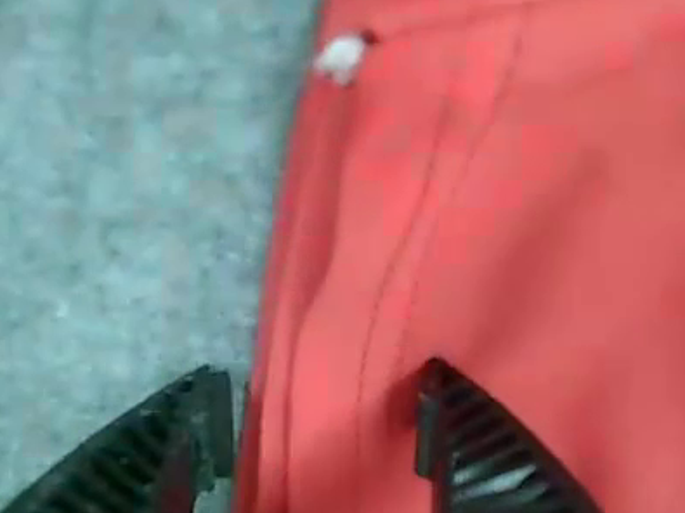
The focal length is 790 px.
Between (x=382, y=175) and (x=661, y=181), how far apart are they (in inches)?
1.48

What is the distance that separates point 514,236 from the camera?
0.11 meters

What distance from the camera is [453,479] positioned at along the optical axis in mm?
97

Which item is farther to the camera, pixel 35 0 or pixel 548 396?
pixel 548 396

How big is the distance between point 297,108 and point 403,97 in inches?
0.53

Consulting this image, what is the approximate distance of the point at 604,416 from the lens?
0.398 ft

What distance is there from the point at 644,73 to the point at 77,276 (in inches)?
3.15

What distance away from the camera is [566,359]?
0.12 m

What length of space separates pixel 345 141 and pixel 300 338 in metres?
0.03

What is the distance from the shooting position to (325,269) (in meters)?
0.11

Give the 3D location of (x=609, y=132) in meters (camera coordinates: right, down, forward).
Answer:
(0.035, -0.016, 0.108)

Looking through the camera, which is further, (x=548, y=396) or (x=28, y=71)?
(x=548, y=396)

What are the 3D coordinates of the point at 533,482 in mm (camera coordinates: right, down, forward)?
(22, 27, 95)

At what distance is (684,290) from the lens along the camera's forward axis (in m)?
0.12

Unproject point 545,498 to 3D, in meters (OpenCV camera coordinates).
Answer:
(0.023, 0.028, 0.093)

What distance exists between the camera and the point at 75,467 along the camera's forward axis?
99 mm

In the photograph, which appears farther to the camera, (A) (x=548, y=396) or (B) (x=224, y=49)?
(A) (x=548, y=396)

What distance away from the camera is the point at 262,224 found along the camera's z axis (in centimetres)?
10.9

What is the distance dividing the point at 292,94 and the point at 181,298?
34mm

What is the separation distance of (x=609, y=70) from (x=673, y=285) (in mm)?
32

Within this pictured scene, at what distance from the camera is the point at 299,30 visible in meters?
0.10
